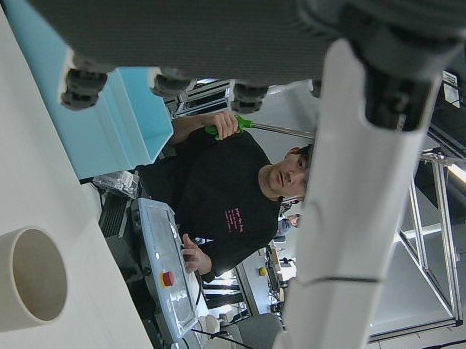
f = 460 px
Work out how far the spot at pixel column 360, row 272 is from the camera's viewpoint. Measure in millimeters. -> approximately 94 mm
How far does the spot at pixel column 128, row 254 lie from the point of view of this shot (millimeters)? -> approximately 873 mm
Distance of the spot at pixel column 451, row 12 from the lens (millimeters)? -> approximately 63 mm
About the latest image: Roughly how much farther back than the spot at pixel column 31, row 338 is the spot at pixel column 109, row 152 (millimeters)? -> approximately 203 mm
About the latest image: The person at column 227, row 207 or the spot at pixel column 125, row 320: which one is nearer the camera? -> the spot at pixel column 125, row 320
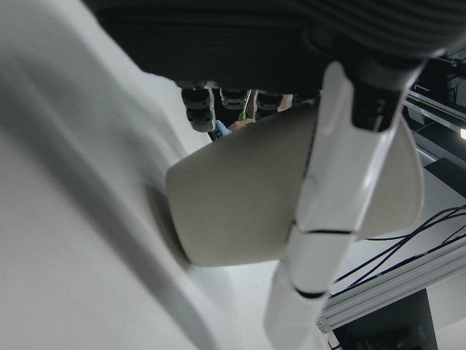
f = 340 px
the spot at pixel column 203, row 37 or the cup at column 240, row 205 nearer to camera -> the spot at pixel column 203, row 37
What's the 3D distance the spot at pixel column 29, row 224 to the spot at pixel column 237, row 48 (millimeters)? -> approximately 65 mm
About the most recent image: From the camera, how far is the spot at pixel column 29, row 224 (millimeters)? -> approximately 79 mm
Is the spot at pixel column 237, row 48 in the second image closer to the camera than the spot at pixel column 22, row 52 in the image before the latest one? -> yes
